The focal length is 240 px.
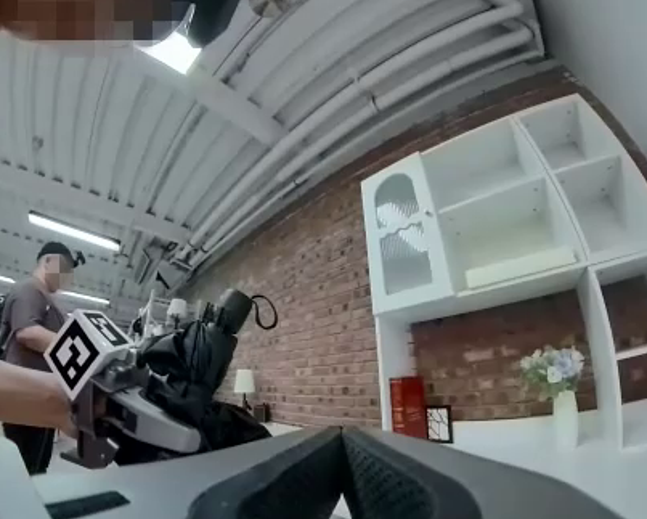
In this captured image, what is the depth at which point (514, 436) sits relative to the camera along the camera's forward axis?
0.551 meters

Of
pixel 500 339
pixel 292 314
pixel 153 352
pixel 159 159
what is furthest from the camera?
pixel 159 159

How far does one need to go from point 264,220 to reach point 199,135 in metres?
1.012

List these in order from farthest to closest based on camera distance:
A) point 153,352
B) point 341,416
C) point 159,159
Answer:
1. point 159,159
2. point 341,416
3. point 153,352

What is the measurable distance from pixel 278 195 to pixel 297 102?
0.775 metres

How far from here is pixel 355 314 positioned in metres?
1.334

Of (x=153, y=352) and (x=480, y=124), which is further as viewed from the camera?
(x=480, y=124)

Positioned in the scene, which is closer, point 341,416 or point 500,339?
point 500,339

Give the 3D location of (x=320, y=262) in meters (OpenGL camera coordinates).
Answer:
(-0.023, -0.021, -1.694)

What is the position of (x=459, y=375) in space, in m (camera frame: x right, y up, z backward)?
(0.563, -0.463, -0.834)

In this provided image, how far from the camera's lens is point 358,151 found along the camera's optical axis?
180.6cm

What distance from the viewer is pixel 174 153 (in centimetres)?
218.2

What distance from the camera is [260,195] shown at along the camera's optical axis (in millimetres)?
2154

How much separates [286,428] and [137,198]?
3.117m

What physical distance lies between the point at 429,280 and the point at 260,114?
1.857m

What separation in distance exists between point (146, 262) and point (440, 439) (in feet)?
14.010

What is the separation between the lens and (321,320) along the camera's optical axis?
149.4 centimetres

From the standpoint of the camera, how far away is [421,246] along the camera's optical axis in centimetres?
82.7

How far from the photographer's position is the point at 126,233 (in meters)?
3.055

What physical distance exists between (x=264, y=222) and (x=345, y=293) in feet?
4.735

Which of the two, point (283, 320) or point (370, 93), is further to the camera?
point (283, 320)

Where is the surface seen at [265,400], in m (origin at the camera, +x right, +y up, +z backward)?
(-0.457, -1.051, -1.623)

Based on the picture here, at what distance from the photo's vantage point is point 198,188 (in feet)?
8.591
